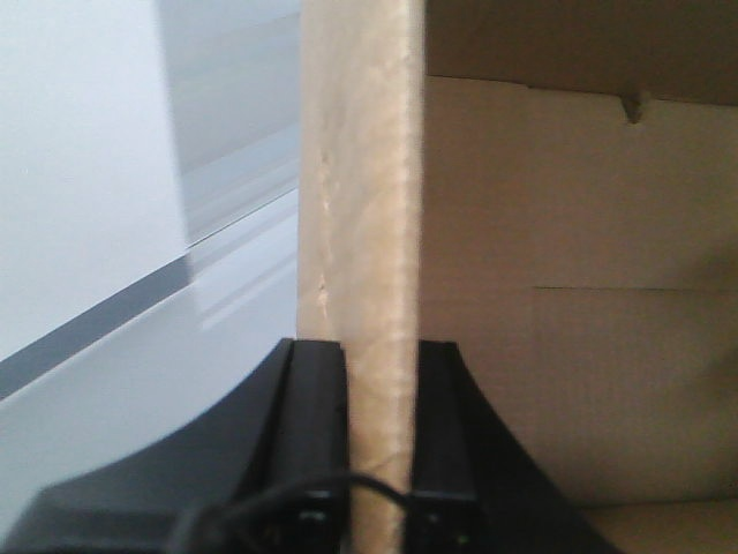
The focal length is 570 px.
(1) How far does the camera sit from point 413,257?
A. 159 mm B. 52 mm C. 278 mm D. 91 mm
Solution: D
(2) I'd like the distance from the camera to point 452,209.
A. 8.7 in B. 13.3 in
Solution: B
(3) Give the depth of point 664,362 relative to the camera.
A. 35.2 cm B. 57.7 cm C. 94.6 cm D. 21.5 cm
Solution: A
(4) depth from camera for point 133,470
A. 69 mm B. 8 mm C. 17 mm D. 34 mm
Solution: A
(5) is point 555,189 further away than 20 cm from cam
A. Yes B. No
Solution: A
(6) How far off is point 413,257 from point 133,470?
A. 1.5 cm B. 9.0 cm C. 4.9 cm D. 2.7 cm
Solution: C
